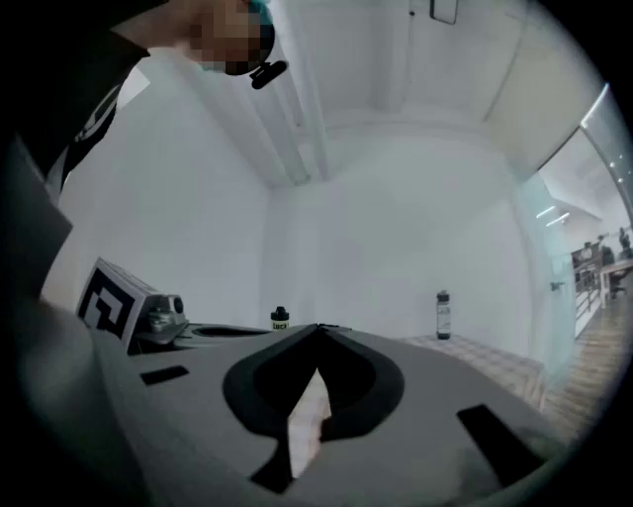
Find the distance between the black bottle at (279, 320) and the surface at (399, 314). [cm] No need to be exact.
55 centimeters
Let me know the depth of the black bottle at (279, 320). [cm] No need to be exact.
55 centimeters
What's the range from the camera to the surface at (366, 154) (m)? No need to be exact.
0.70 meters
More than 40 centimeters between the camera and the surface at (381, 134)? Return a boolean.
true
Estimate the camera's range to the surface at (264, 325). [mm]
847 millimeters
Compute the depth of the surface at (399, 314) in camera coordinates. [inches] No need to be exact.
25 inches
